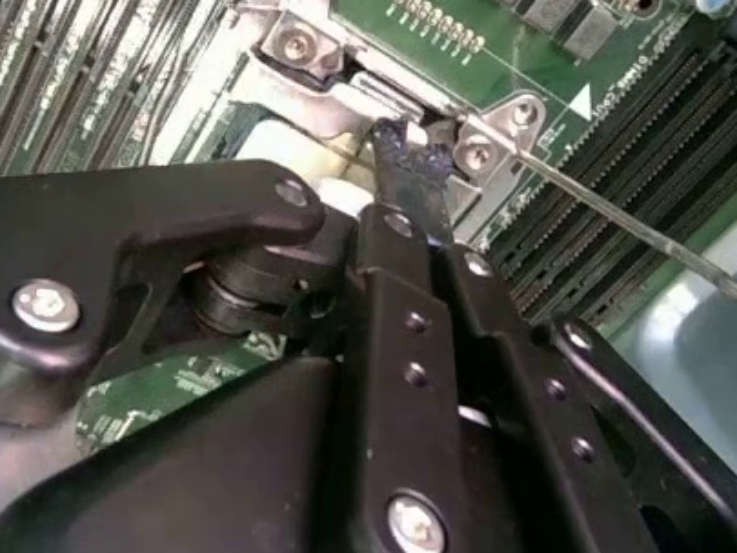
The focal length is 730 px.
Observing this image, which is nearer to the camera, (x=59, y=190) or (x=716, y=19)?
(x=59, y=190)

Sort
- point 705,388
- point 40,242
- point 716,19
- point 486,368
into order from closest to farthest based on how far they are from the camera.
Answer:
point 40,242, point 486,368, point 716,19, point 705,388

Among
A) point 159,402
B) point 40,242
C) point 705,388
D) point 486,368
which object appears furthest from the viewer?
point 159,402

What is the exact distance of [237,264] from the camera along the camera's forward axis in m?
0.107

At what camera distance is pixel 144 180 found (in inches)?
3.74

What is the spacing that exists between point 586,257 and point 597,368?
0.070 meters

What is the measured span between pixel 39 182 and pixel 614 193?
130 mm

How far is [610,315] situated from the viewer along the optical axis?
19.2cm

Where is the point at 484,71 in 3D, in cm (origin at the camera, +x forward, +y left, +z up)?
(15.3, -2.5, 4.4)

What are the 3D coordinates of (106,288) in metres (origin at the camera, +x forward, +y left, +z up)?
(0.075, 0.028, -0.001)

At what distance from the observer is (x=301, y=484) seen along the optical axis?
2.80 inches

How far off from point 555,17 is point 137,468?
0.118 m

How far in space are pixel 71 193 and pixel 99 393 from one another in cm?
13.2

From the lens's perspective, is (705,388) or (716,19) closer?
(716,19)

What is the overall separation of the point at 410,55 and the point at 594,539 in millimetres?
106

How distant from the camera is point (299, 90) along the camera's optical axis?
0.147 m

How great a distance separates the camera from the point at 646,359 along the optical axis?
18.8 centimetres

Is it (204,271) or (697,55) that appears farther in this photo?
(697,55)

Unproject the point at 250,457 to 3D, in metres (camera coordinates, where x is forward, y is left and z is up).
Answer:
(0.071, 0.011, -0.017)

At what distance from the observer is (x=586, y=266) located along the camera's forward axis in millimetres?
180

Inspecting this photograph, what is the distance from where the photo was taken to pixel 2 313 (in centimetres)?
6.5

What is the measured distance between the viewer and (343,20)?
0.145 m

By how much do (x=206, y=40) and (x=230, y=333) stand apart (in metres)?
0.068
